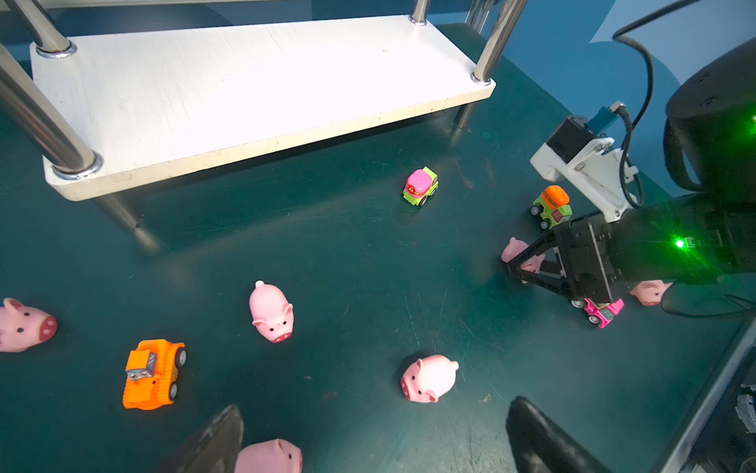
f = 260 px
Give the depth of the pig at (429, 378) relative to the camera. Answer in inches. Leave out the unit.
8.6
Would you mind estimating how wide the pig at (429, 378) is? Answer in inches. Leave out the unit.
1.5
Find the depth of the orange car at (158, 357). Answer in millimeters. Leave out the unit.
192
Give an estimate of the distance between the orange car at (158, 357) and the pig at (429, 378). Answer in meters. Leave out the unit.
0.205
